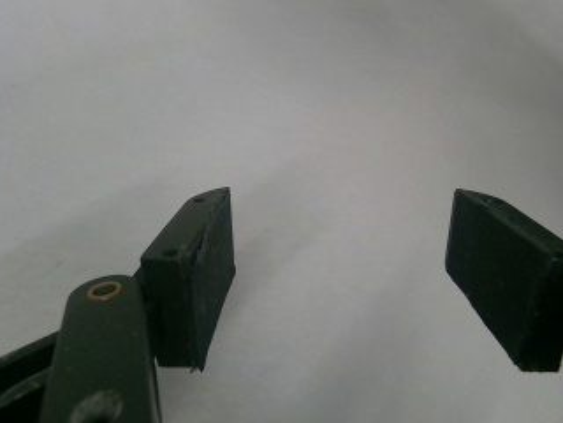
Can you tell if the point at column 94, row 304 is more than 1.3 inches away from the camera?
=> Yes
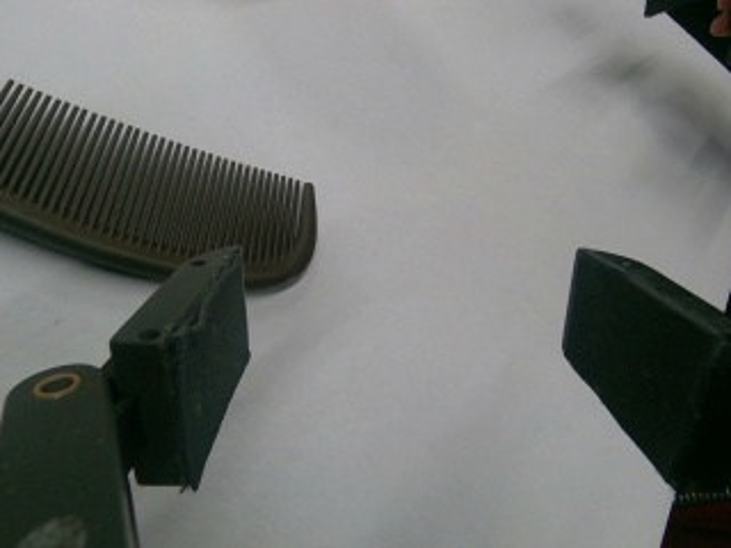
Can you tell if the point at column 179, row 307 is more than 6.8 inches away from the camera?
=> No
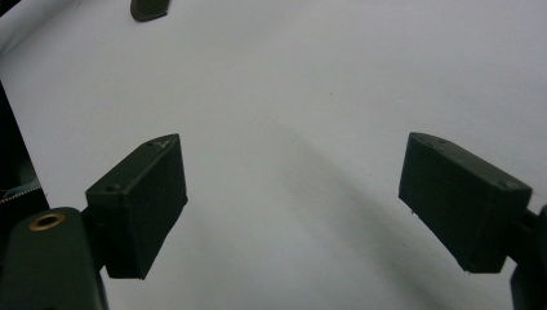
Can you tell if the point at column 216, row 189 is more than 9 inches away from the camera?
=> No
